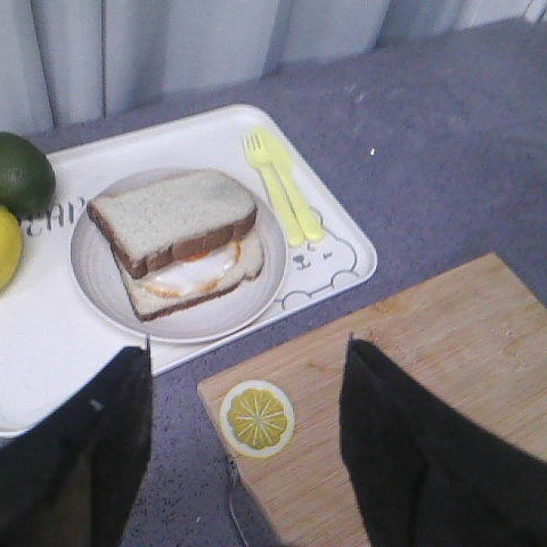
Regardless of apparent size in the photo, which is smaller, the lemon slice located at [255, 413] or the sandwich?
The lemon slice
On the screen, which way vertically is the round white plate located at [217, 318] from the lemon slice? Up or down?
Up
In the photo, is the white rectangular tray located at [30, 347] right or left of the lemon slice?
Left
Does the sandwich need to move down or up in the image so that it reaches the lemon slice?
Down
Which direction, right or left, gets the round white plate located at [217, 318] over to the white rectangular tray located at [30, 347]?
Left
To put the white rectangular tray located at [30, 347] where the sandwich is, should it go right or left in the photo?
Right
